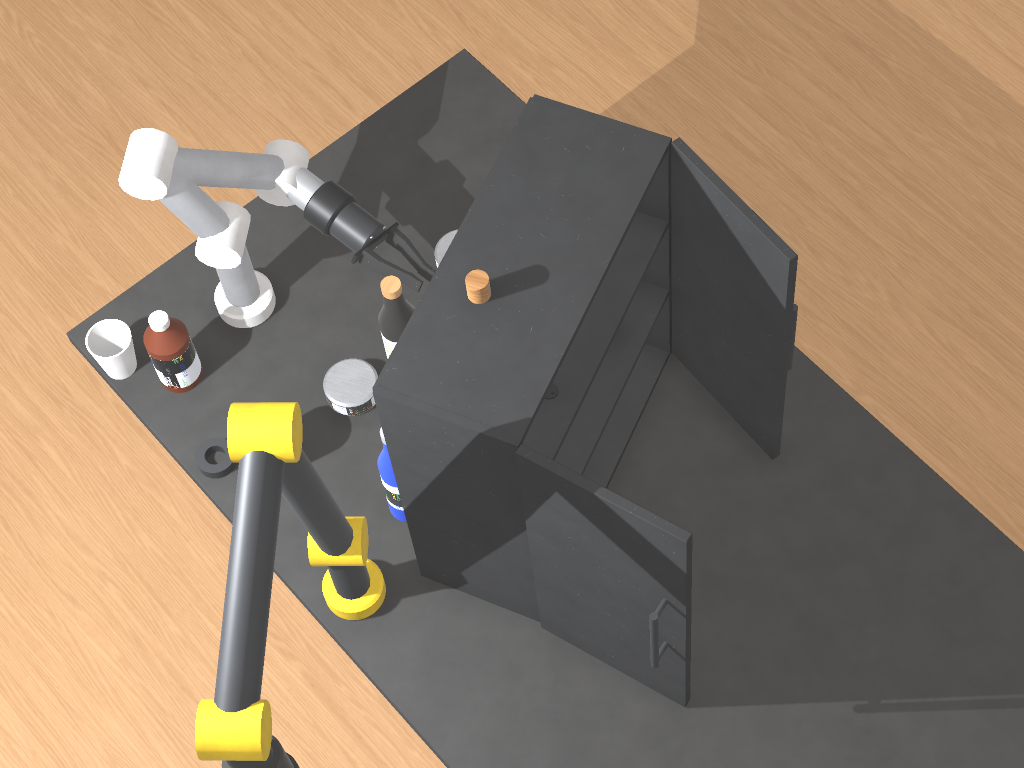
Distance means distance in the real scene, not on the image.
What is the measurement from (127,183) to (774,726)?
1.19m

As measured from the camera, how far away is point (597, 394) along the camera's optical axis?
2921 mm

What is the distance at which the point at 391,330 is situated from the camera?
3.05 metres

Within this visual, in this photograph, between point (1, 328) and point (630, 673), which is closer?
point (630, 673)

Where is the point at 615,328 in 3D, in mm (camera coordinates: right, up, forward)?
(139, 74, 2764)

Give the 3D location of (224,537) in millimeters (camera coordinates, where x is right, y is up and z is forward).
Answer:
(-546, -291, 3917)

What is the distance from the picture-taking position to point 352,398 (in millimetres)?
3126

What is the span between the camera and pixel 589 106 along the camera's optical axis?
4.35 meters

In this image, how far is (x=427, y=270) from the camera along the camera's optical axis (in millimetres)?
3140

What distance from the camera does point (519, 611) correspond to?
2963mm

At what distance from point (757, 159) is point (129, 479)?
1429 mm

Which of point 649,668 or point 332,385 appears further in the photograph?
point 332,385

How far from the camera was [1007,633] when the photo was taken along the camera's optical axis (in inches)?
114.38

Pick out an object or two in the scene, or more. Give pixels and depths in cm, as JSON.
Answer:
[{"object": "cylinder", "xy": [478, 286], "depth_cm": 256.0}]

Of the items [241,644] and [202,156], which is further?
[202,156]

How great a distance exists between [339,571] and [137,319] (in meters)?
0.64

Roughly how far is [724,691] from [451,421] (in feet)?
2.16

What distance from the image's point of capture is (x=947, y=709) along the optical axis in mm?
2857
